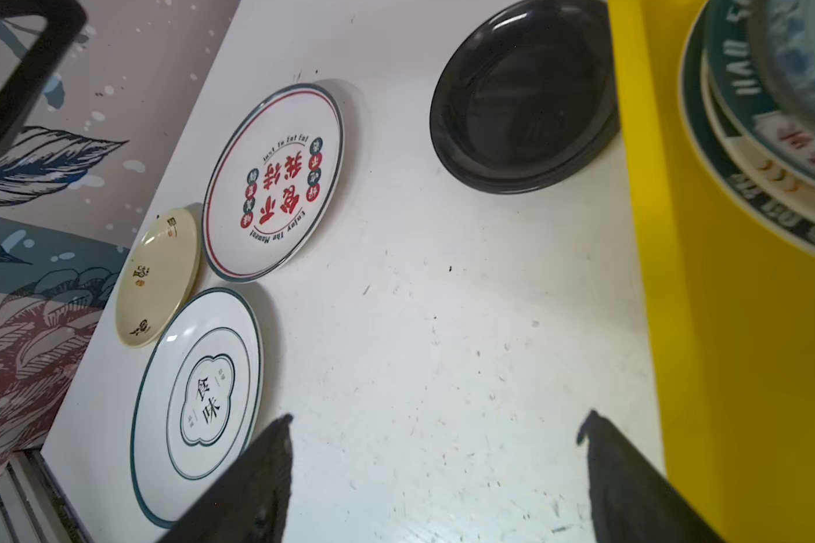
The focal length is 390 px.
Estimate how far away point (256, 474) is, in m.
0.075
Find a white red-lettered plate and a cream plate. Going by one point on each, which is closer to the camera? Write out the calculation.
White red-lettered plate: at (274, 183), depth ≈ 41.0 cm
Cream plate: at (159, 275), depth ≈ 47.2 cm
Compare the depths: 41.0 < 47.2
Answer: white red-lettered plate
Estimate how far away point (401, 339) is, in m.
0.280
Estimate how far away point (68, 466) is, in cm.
44.2
